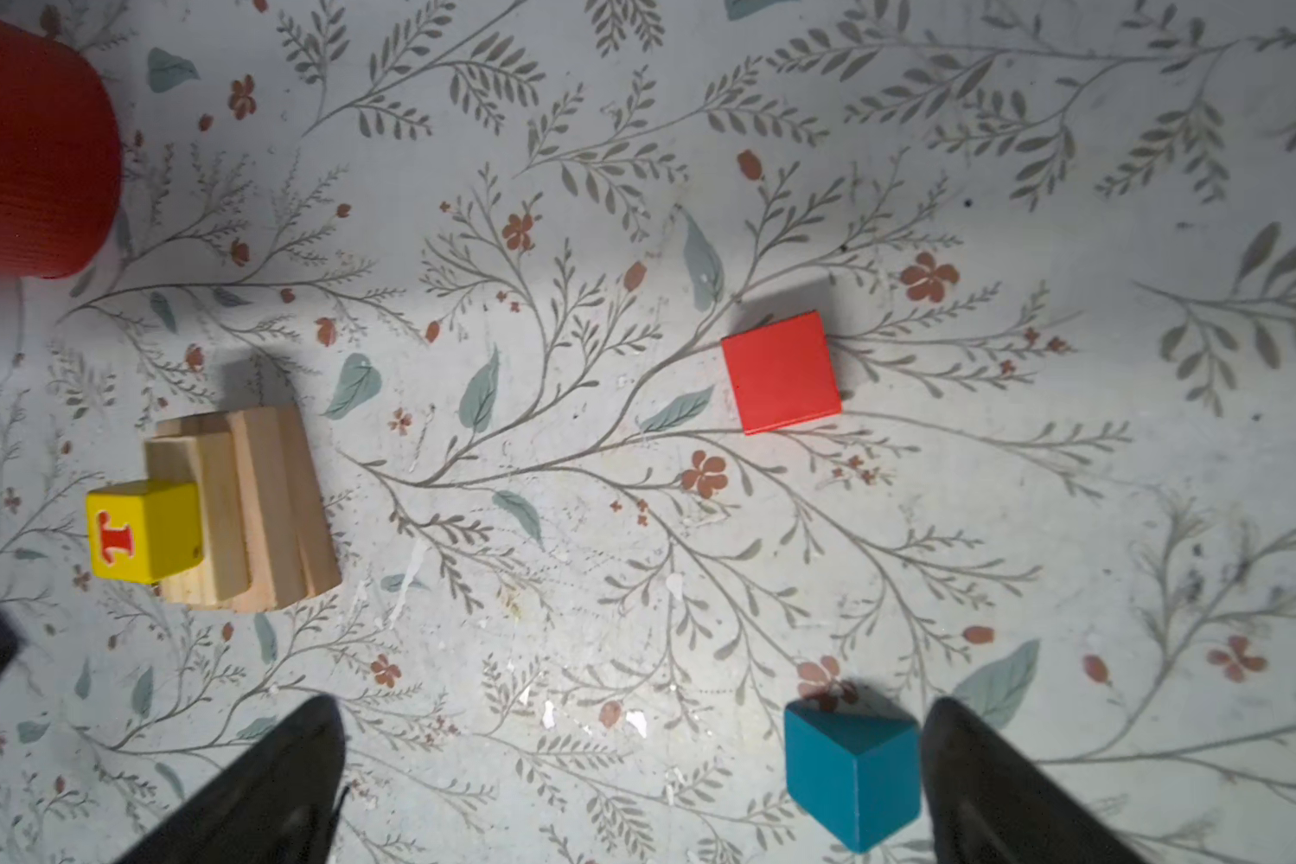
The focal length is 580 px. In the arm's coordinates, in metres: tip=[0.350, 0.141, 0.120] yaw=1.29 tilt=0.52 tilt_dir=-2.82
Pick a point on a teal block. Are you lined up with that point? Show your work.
Teal block: at (850, 758)
Spot straight below the gripper: (728, 537)
Gap right in the image ≈ 0.040 m
Gap up in the image ≈ -0.055 m
Image right, in the arm's axes = (cos(yaw), sin(yaw)) = (cos(1.29), sin(1.29)) = (0.277, 0.961)
Image up, in the arm's axes = (-sin(yaw), cos(yaw)) = (-0.961, 0.277)
Move = gap right * image right + gap up * image up = 0.040 * (0.277, 0.961) + (-0.055) * (-0.961, 0.277) = (0.064, 0.023) m
Goal = tip + move = (0.350, 0.141) + (0.064, 0.023) = (0.414, 0.164) m
Distance to move = sqrt(0.064^2 + 0.023^2) = 0.068 m
Lined up (within 0.02 m)? 0.068 >= 0.02, so no
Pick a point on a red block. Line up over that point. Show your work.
Red block: at (781, 372)
Spot straight below the gripper: (728, 537)
Gap right in the image ≈ 0.019 m
Gap up in the image ≈ 0.053 m
Image right, in the arm's axes = (cos(yaw), sin(yaw)) = (cos(1.29), sin(1.29)) = (0.277, 0.961)
Image up, in the arm's axes = (-sin(yaw), cos(yaw)) = (-0.961, 0.277)
Move = gap right * image right + gap up * image up = 0.019 * (0.277, 0.961) + 0.053 * (-0.961, 0.277) = (-0.046, 0.033) m
Goal = tip + move = (0.350, 0.141) + (-0.046, 0.033) = (0.304, 0.174) m
Distance to move = sqrt((-0.046)^2 + 0.033^2) = 0.057 m
Lined up to begin with (within 0.02 m)? 0.057 >= 0.02, so no
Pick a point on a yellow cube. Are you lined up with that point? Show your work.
Yellow cube: at (141, 515)
Spot straight below the gripper: (728, 537)
Gap right in the image ≈ -0.188 m
Gap up in the image ≈ 0.009 m
Image right, in the arm's axes = (cos(yaw), sin(yaw)) = (cos(1.29), sin(1.29)) = (0.277, 0.961)
Image up, in the arm's axes = (-sin(yaw), cos(yaw)) = (-0.961, 0.277)
Move = gap right * image right + gap up * image up = -0.188 * (0.277, 0.961) + 0.009 * (-0.961, 0.277) = (-0.061, -0.178) m
Goal = tip + move = (0.350, 0.141) + (-0.061, -0.178) = (0.289, -0.037) m
Distance to move = sqrt((-0.061)^2 + (-0.178)^2) = 0.188 m
Lined up (within 0.02 m)? 0.188 >= 0.02, so no
